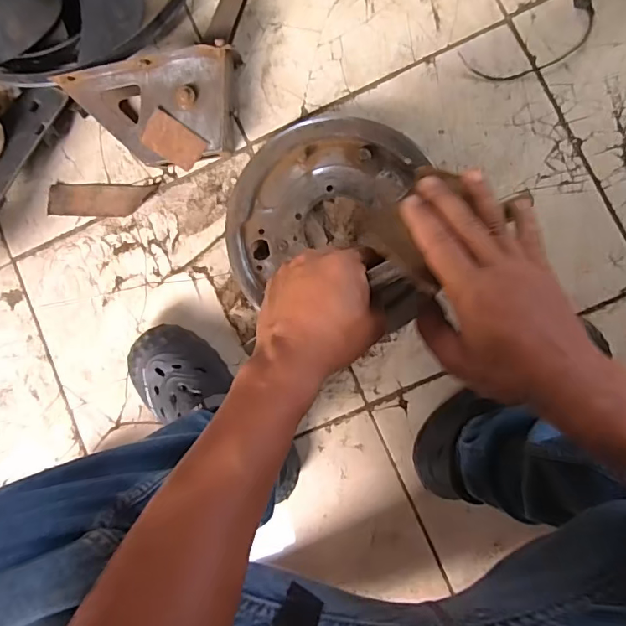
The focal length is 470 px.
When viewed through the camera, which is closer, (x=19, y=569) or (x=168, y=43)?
(x=19, y=569)

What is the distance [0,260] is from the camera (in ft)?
2.242

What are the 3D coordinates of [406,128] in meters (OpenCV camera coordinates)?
(0.130, -0.264, 0.637)

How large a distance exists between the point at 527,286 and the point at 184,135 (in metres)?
0.475

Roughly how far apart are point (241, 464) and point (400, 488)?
1.463 feet

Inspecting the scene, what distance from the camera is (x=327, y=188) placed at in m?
0.626

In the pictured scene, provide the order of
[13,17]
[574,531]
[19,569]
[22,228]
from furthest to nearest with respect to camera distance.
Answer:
1. [22,228]
2. [13,17]
3. [574,531]
4. [19,569]

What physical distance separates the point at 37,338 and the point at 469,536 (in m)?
0.666

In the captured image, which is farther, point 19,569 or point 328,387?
point 328,387

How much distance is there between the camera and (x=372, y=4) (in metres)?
0.615

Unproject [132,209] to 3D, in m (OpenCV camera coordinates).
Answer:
(-0.266, -0.155, 0.659)

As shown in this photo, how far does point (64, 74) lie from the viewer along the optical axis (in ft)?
1.834

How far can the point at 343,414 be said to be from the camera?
67.0 cm

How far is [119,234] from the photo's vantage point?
0.670 m

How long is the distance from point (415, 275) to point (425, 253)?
0.056 feet

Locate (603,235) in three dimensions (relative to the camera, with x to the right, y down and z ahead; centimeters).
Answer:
(38.4, -11.0, 63.5)

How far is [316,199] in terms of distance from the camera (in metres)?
0.630

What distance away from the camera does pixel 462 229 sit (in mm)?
313

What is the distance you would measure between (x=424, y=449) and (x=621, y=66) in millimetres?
566

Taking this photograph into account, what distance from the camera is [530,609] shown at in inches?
14.37

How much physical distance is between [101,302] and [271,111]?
37.6cm

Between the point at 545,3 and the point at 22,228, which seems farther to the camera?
the point at 22,228

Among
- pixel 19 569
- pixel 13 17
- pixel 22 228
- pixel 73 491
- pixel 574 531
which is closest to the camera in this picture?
pixel 19 569
